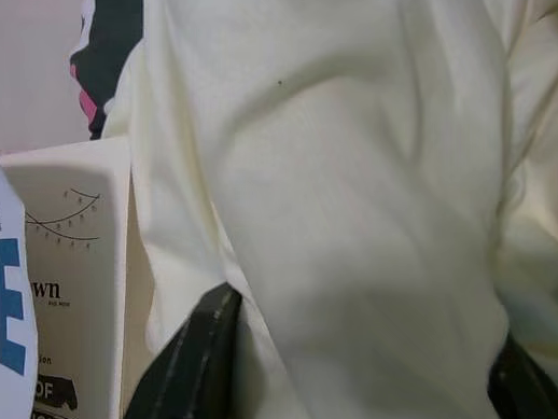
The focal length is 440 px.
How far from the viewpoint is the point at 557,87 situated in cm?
9.4

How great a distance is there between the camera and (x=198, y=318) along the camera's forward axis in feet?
0.287

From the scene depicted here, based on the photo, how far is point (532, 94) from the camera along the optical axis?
3.73 inches

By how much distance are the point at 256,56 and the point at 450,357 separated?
61mm

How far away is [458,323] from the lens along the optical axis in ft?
0.226

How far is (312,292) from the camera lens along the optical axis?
0.072 m

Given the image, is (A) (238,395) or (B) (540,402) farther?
(A) (238,395)

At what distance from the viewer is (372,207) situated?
0.236 feet

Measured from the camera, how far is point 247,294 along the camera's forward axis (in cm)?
8.8

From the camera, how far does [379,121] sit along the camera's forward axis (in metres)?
0.078

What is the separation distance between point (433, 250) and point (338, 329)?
20mm

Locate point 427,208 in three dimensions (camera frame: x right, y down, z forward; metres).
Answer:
(0.026, 0.000, 0.075)

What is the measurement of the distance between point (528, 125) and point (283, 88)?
5.8cm

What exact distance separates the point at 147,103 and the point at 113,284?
0.051 meters

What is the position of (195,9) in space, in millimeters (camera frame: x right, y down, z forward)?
(-16, -39, 87)

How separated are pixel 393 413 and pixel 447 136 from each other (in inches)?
2.06

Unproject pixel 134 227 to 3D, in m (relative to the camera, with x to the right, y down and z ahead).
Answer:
(-0.041, 0.005, 0.128)

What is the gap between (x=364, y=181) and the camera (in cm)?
7.3

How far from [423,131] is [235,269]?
0.152 ft
